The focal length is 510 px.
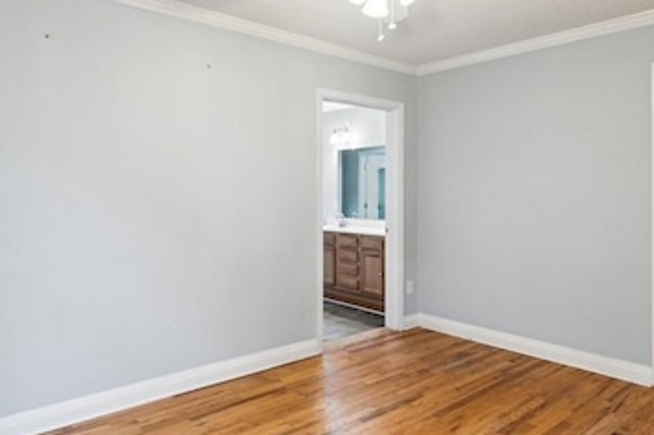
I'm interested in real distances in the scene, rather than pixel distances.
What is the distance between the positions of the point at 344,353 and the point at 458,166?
1.86m

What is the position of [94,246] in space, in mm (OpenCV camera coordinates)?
(-1326, 159, 2863)

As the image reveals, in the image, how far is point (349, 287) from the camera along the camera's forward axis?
5555 mm

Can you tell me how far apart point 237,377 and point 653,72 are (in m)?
3.41

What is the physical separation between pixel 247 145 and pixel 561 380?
8.71ft

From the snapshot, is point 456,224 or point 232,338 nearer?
point 232,338

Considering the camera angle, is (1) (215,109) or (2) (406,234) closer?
(1) (215,109)

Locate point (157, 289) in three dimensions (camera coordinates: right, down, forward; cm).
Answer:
(-105, 43, 313)

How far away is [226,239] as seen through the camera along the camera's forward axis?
346cm

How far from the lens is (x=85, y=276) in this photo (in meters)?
2.84

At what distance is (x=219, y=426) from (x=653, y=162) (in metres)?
3.12

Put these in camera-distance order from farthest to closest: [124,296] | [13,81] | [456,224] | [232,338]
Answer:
[456,224]
[232,338]
[124,296]
[13,81]

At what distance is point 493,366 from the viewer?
381 cm

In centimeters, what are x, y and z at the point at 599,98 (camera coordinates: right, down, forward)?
(191, -85, 359)

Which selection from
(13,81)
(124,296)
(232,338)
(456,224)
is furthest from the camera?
(456,224)

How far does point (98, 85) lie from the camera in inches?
111

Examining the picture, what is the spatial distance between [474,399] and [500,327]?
117cm

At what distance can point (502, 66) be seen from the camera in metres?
4.12

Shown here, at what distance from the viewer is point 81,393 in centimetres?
287

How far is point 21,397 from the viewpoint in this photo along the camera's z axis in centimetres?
266

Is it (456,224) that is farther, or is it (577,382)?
(456,224)

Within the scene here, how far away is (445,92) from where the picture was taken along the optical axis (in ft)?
14.9

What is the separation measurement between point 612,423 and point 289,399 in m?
1.81
